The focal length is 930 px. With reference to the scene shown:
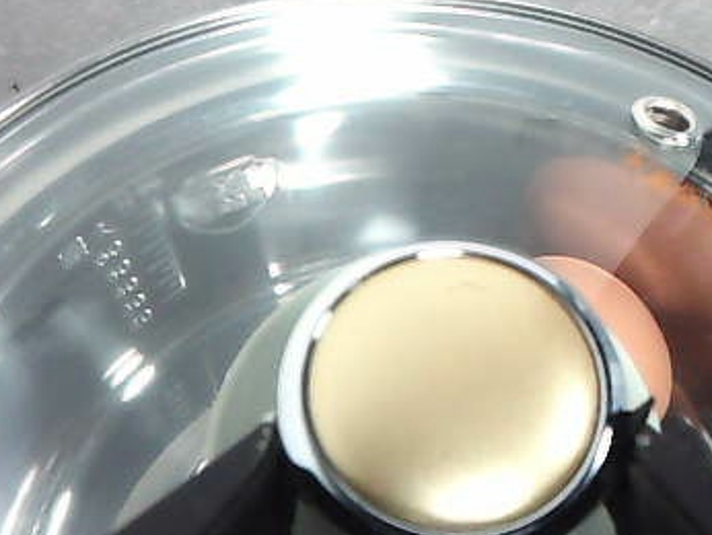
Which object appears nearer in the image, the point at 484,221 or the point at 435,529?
the point at 435,529

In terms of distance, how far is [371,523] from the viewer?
108 mm

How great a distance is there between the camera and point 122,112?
21.6 cm

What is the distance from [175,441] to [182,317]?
0.097 feet

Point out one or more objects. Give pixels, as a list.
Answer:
- reddish-brown egg [636,344]

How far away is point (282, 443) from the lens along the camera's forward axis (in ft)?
0.40

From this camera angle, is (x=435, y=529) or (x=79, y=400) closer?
(x=435, y=529)

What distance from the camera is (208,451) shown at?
149mm

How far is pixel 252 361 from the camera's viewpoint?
150mm

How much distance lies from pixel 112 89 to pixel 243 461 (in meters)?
0.13

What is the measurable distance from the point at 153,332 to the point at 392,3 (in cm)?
9.8

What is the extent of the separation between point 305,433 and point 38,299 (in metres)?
0.12

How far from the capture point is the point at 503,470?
0.359 ft

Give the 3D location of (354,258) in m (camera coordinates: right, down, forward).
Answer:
(0.000, -0.002, 0.233)

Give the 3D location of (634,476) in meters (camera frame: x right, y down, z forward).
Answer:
(0.033, 0.025, 0.109)

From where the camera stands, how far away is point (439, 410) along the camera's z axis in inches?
4.50

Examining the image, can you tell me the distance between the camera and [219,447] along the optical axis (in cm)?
14.5

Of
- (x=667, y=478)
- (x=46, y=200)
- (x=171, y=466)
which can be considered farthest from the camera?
(x=171, y=466)
